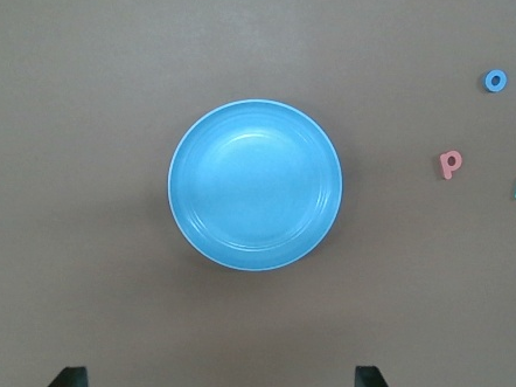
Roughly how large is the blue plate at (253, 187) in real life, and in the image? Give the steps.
True size: about 19.6 cm
Edges: (168, 185), (341, 185)
Apparent size = 341 - 168 = 173 px
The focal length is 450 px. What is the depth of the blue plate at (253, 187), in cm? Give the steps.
Distance from the camera = focal length * true size / apparent size = 450 * 19.6 / 173 = 51.0 cm
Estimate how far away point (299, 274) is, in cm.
56.6
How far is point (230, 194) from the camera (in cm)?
53.1
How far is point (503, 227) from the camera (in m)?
0.57
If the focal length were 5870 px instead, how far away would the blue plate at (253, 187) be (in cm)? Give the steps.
Distance from the camera = focal length * true size / apparent size = 5870 * 19.6 / 173 = 665.0 cm
